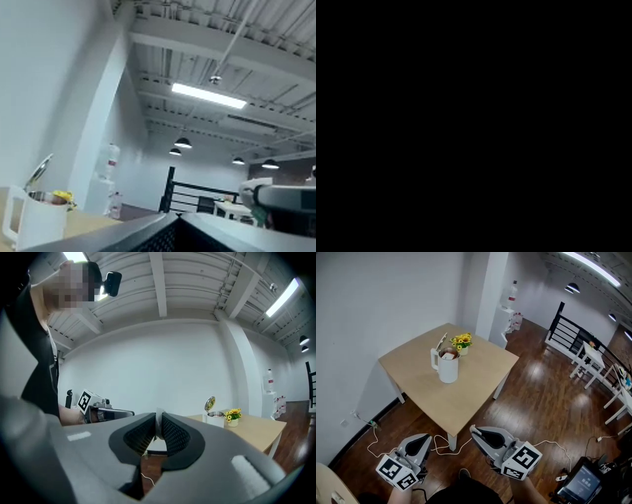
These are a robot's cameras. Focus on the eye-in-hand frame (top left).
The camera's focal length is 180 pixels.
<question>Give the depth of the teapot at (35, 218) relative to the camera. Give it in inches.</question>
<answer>roughly 20.4 in</answer>
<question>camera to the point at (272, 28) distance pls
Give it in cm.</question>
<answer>roughly 190.2 cm</answer>
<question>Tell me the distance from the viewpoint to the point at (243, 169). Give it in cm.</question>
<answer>roughly 466.3 cm</answer>
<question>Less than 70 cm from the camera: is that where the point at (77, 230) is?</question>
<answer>no</answer>
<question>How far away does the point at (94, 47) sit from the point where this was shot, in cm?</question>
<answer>roughly 184.4 cm</answer>
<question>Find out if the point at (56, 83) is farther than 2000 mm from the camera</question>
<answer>no</answer>
